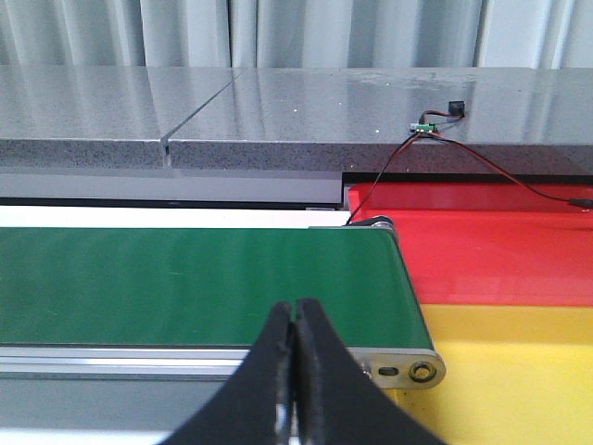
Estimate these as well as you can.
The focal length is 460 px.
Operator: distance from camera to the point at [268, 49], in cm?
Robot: 106.3
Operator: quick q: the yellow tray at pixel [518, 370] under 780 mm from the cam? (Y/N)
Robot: Y
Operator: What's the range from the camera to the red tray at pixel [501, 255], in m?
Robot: 0.485
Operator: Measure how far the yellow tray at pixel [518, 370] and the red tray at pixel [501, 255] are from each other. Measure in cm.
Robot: 16.9
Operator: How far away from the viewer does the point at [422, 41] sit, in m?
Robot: 1.061
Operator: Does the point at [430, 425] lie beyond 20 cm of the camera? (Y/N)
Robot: Y
